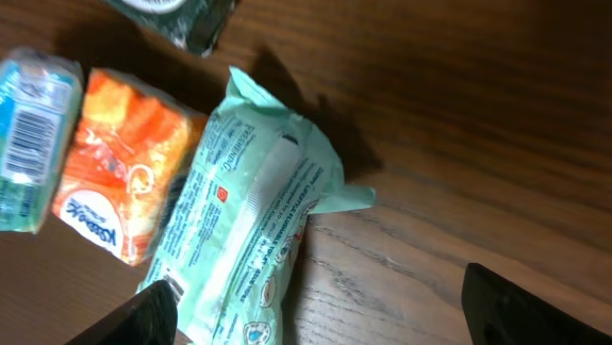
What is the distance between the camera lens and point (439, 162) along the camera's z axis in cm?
14.2

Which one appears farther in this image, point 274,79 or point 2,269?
point 2,269

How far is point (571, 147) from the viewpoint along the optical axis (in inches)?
5.13

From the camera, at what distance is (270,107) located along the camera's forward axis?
0.14m

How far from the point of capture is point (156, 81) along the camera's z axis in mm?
170

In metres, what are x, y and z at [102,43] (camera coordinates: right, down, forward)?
(-0.104, -0.066, 0.176)

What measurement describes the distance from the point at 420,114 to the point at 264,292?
9.4 cm

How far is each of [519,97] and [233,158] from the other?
0.11 meters

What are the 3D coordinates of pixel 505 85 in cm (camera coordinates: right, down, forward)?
(7.8, -3.4, 13.4)

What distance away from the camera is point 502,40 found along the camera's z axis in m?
0.13

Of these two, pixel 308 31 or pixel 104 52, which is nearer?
pixel 308 31

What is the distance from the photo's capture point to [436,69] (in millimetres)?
140

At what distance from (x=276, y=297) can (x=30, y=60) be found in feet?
0.45

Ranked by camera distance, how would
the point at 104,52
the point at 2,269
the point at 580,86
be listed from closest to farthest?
the point at 580,86 < the point at 104,52 < the point at 2,269

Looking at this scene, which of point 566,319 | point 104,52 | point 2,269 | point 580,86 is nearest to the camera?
point 566,319

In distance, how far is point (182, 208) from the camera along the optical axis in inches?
5.73

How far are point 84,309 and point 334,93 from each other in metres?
0.18

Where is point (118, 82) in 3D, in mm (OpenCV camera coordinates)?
(-78, -38, 145)

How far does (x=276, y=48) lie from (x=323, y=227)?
83 millimetres

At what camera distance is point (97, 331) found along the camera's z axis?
0.223 feet

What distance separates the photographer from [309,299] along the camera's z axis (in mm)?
162

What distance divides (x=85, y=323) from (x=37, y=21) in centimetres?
16.8
